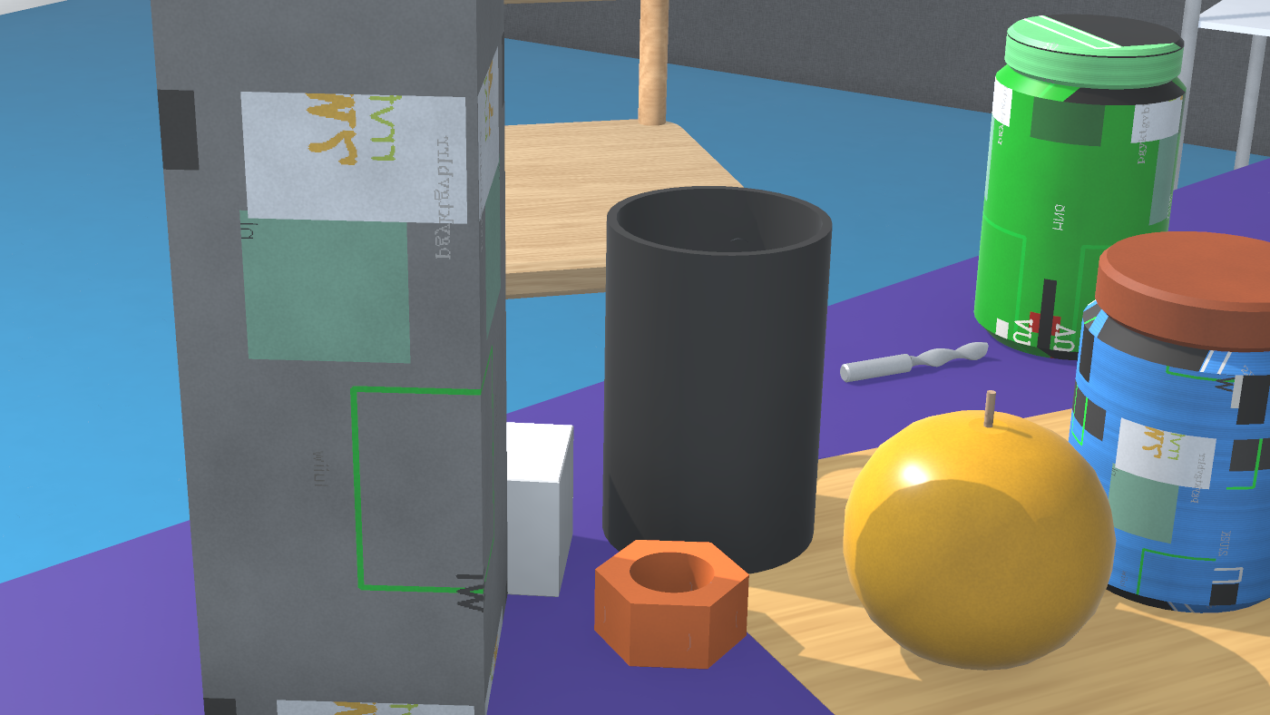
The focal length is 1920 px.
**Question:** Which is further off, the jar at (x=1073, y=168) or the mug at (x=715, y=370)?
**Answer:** jar

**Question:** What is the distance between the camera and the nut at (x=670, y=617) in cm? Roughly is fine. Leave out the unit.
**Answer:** 54

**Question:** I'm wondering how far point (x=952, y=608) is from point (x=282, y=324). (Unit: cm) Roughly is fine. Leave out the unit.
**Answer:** 19

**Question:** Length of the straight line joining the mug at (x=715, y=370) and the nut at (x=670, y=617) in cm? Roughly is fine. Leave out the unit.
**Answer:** 8

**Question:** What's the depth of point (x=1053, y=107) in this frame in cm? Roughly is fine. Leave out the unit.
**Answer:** 73

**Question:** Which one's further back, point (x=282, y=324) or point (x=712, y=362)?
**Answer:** point (x=712, y=362)

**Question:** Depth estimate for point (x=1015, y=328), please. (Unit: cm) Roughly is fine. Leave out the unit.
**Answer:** 76

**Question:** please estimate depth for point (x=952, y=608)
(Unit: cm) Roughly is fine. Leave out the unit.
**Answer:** 51

